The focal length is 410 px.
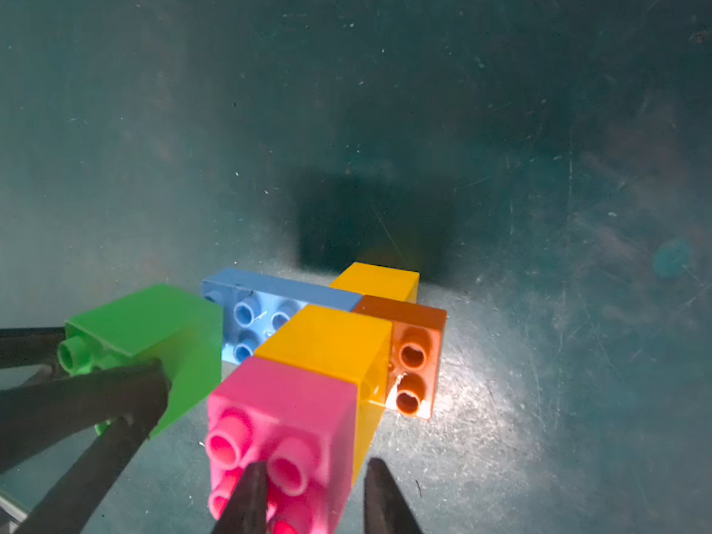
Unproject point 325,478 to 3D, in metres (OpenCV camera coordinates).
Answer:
(-0.007, 0.041, 0.087)

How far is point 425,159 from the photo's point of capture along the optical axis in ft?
0.608

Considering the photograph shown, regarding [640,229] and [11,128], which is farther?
[11,128]

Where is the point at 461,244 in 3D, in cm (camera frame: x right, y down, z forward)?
(4.5, -1.0, 18.9)

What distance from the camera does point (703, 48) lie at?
0.157m

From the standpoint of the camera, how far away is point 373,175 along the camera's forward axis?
19.2 cm

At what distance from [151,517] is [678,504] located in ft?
0.987

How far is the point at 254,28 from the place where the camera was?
7.49 inches

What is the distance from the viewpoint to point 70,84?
0.725 ft

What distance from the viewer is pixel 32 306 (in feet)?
0.878

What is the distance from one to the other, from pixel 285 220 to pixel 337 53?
0.077 metres

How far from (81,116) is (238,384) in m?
0.218

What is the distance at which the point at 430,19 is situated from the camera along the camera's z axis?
0.568 ft

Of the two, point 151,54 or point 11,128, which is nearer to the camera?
point 151,54

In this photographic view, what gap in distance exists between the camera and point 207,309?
0.477ft

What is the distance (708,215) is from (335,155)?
0.470 feet

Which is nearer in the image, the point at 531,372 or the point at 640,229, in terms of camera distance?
the point at 640,229
